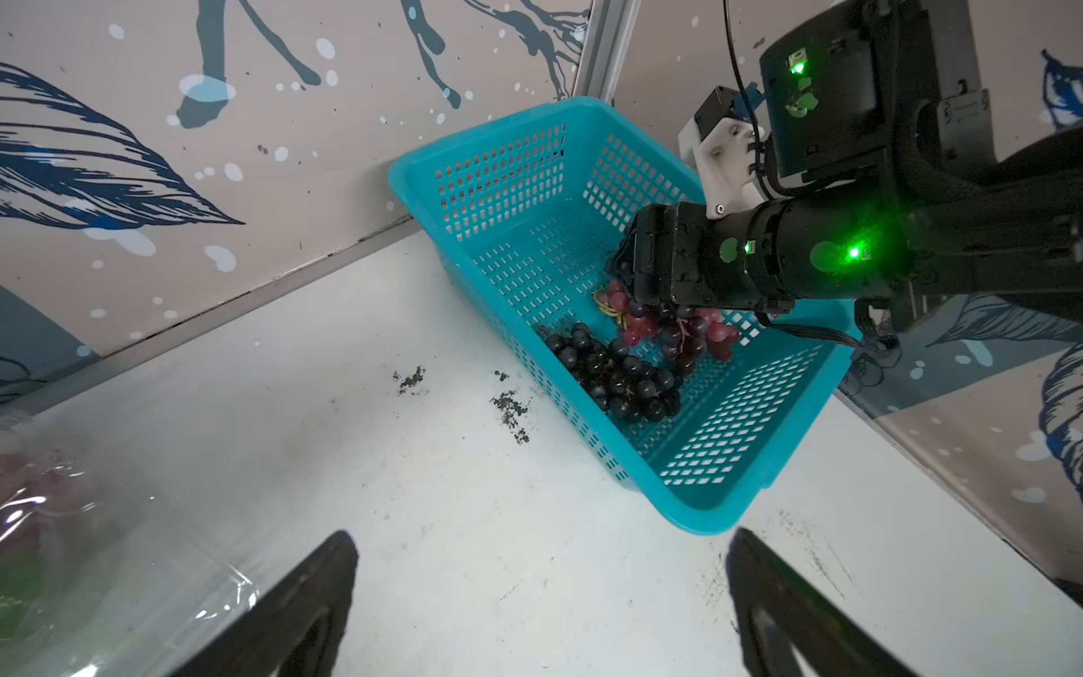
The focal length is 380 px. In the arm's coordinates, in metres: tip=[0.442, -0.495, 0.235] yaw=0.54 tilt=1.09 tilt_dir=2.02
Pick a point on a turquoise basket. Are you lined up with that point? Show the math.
Turquoise basket: pixel (528, 191)
Spot straight below the gripper: (486, 593)
Offset right in the image ~ 0.016 m
Offset up in the image ~ 0.360 m
Image right, in the arm's axes = (cos(yaw), sin(yaw)) = (cos(0.54), sin(0.54)) = (0.858, 0.514)
Image up, in the arm's axes = (-sin(yaw), cos(yaw)) = (-0.514, 0.858)
Move = offset right * image right + offset up * image up = 0.016 * (0.858, 0.514) + 0.360 * (-0.514, 0.858) = (-0.171, 0.317) m
Goal = tip + move = (0.442, -0.495) + (-0.171, 0.317) = (0.271, -0.178) m
Length of the move = sqrt((-0.171)**2 + 0.317**2) = 0.360 m
Lined up (within 0.02 m)? 0.360 >= 0.02, so no
